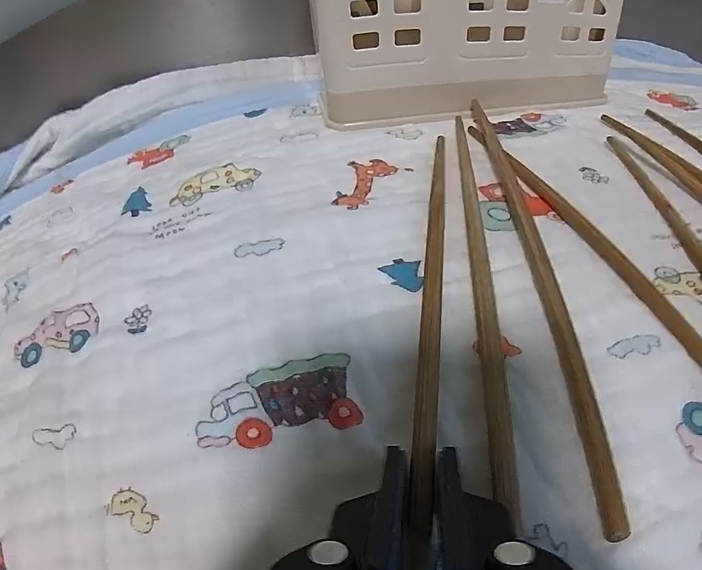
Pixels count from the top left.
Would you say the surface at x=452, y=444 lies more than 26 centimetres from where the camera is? no
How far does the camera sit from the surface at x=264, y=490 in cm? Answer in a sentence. I'd say 12.3 centimetres.
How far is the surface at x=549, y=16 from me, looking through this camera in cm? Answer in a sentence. The surface at x=549, y=16 sits about 22.1 centimetres away.
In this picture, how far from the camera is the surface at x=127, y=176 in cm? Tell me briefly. Close to 26.3 centimetres.
